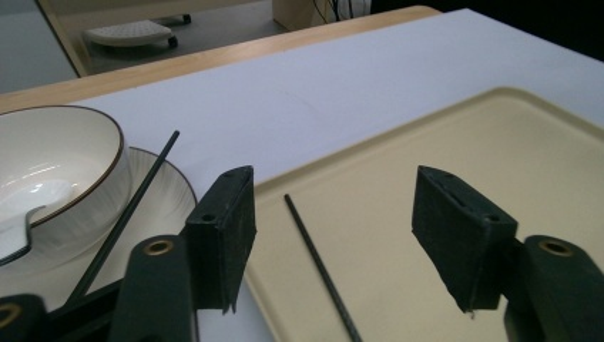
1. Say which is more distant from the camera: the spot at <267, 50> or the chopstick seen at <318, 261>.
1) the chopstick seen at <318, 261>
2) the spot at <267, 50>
2
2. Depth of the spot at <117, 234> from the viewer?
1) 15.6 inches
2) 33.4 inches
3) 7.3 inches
3
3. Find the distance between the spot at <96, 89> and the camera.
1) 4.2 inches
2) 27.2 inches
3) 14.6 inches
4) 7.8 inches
3
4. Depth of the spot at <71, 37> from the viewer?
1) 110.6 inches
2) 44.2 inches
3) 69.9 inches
2
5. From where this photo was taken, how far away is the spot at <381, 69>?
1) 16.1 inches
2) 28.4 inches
1
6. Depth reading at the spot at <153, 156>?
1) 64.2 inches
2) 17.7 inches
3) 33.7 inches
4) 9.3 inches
4
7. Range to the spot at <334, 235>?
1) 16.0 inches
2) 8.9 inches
2
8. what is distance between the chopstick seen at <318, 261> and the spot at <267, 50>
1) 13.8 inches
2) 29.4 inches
1
